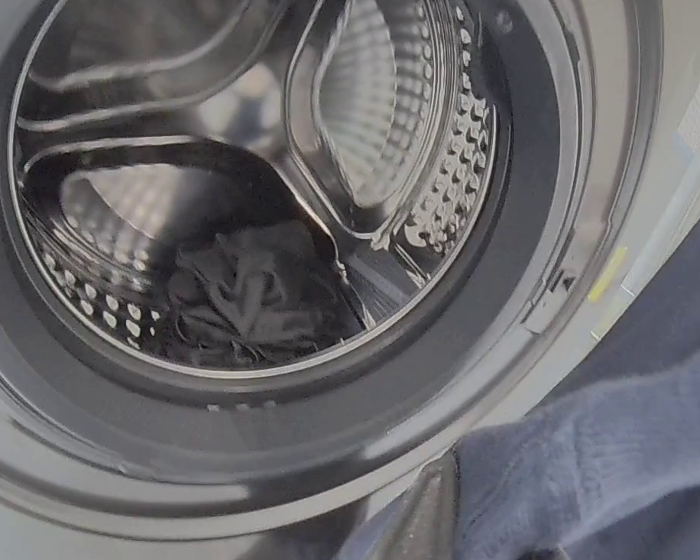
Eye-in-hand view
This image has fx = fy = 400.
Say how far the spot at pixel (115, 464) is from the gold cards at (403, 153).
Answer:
Not visible
Find the drum. Give the pixel, then the depth in m.
Answer:
(227, 157), 0.417 m
